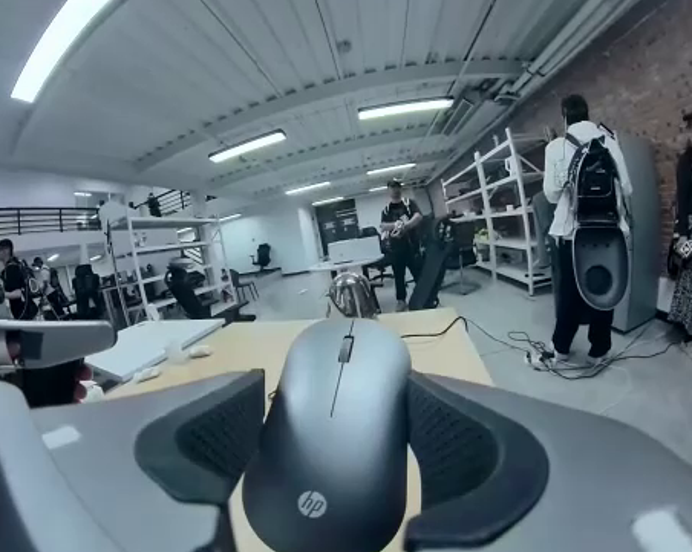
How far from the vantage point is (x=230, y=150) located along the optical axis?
8.628 feet

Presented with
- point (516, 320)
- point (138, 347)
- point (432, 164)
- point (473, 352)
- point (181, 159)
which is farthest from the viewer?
point (432, 164)

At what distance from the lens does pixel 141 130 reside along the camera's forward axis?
6.332ft

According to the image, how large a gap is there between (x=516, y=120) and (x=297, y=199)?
4.31 meters

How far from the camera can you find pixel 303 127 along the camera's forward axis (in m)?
3.11

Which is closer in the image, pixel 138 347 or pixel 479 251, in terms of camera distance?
pixel 138 347

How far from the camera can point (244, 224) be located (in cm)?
507.4

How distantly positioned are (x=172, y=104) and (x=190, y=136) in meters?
0.72

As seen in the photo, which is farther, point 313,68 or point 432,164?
point 432,164

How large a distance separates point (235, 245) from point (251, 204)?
1083 millimetres

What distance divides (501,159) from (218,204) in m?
5.61

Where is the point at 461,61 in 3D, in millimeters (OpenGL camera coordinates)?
(1341, 2390, -1852)

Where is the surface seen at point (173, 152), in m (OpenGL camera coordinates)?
(-2.406, 1.707, -2.502)

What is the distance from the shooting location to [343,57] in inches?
68.36

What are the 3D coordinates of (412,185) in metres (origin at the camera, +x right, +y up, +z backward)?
(1.539, 2.054, -4.972)

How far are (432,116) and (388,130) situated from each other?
0.82 meters

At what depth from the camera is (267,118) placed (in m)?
2.35

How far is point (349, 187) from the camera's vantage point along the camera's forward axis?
15.929 feet

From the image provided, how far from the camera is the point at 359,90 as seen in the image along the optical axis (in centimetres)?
210.2

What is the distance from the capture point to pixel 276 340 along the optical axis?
80.6 cm

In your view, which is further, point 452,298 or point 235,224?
point 235,224

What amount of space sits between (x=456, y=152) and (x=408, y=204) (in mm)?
3011

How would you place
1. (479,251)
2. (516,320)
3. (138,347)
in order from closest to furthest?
(138,347), (516,320), (479,251)
